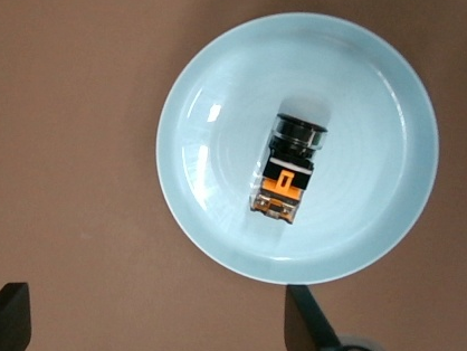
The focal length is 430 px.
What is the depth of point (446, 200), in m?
0.30
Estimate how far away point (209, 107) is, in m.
0.31
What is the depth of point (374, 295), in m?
0.32
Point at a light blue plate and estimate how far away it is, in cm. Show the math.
Position in the image: (320, 69)
Opposite edges: (156, 148), (437, 148)
Span in pixels = 437 - 156 = 281 px
Real span ≈ 18.6 cm
Depth = focal length × real span / span in pixels = 430 × 18.6 / 281 = 28.5 cm
